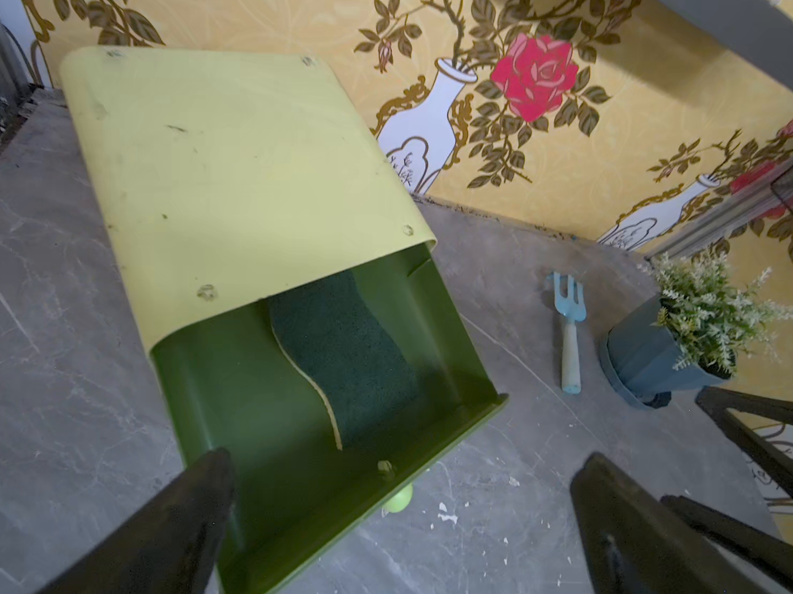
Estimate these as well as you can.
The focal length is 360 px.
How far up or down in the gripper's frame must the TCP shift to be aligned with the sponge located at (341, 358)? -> Down 7.4 cm
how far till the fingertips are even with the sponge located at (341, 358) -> Roughly 13.1 cm
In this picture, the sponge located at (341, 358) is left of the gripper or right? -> Left
